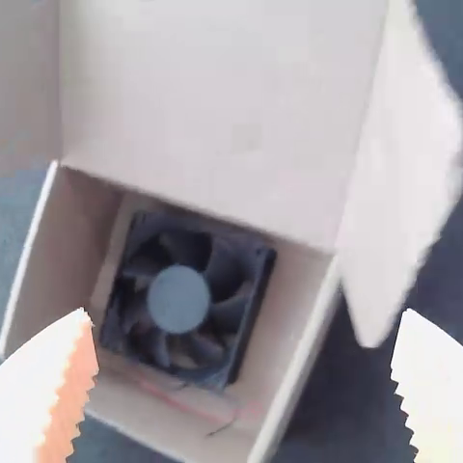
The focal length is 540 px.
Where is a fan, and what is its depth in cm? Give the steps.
Position in the image: (181, 300)
Edges: (163, 370), (207, 225)
Size in pixels = √((207 − 163)² + (370 − 225)²) = 152 px
Physical size ≈ 10.1 cm
Distance from the camera = focal length × physical size ÷ size in pixels = 540 × 10.1 ÷ 152 = 35.9 cm
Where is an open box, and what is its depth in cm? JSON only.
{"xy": [30, 261], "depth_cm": 28.9}
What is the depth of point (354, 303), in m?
0.214
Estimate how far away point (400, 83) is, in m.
0.172
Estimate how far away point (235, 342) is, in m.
0.331
